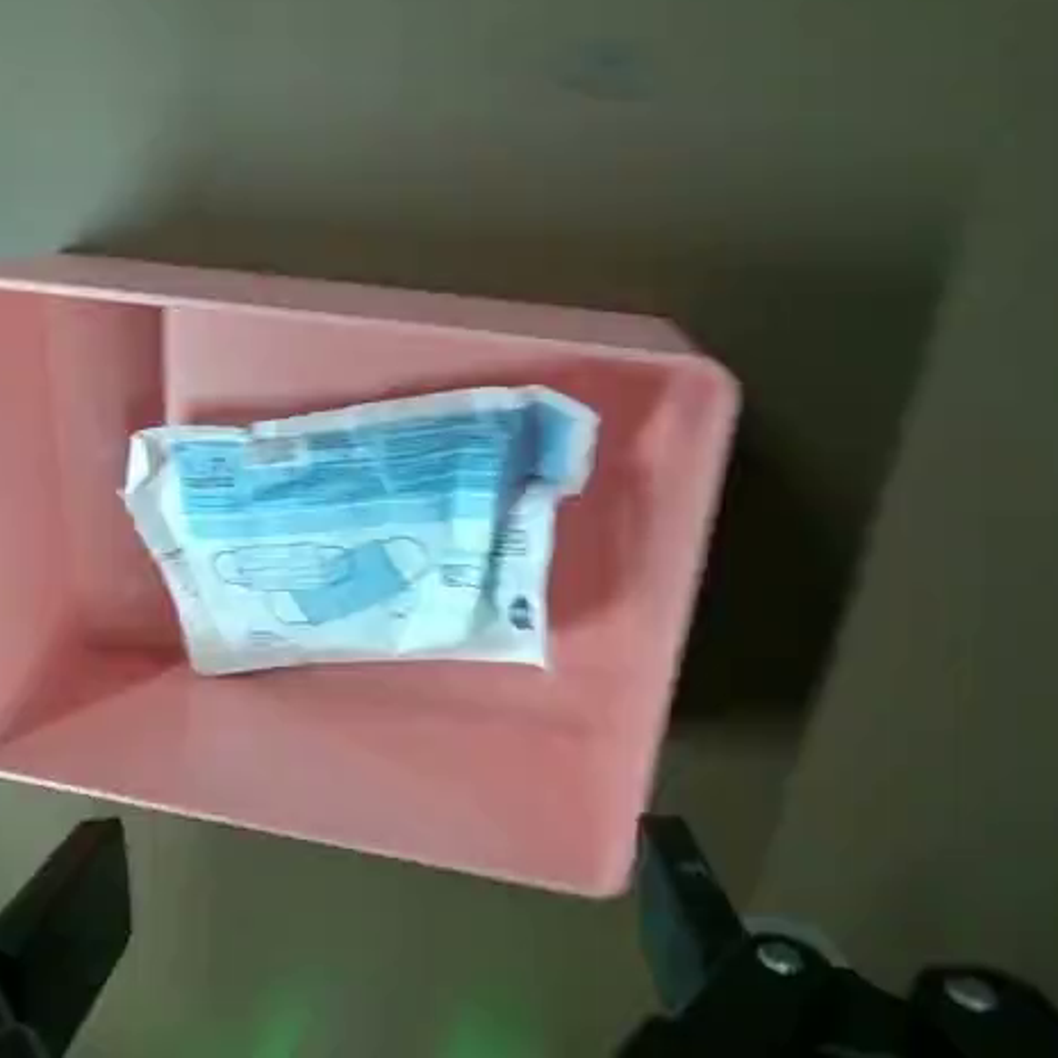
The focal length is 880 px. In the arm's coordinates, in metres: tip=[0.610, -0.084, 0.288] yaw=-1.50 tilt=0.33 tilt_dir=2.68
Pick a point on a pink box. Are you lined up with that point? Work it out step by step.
Pink box: pixel (21, 369)
Going straight down, the gripper lands at: (514, 424)
Error right in the image: about -0.234 m
Error up in the image: about 0.017 m
Image right, in the arm's axes = (cos(yaw), sin(yaw)) = (cos(-1.50), sin(-1.50)) = (0.071, -0.997)
Image up, in the arm's axes = (-sin(yaw), cos(yaw)) = (0.997, 0.071)
Move = error right * image right + error up * image up = -0.234 * (0.071, -0.997) + 0.017 * (0.997, 0.071) = (0.000, 0.235) m
Goal = tip + move = (0.610, -0.084) + (0.000, 0.235) = (0.610, 0.151) m
Length of the move = sqrt(0.000^2 + 0.235^2) = 0.235 m
Lined up (within 0.02 m)? 0.235 >= 0.02, so no
